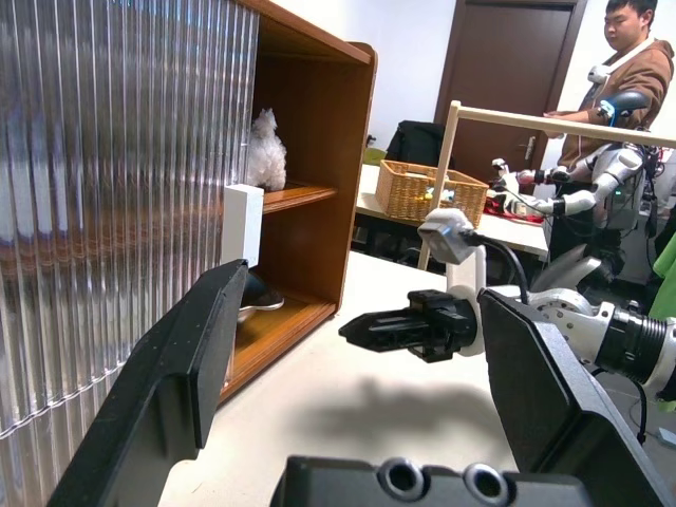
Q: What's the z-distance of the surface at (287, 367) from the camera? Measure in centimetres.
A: 43.5 cm.
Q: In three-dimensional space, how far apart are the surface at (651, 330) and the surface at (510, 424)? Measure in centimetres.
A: 32.7 cm.
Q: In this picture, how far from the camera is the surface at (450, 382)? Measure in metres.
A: 0.448 m.
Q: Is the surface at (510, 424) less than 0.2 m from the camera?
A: Yes.
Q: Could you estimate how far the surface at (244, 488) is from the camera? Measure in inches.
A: 11.5 in.
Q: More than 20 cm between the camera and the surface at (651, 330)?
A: Yes.
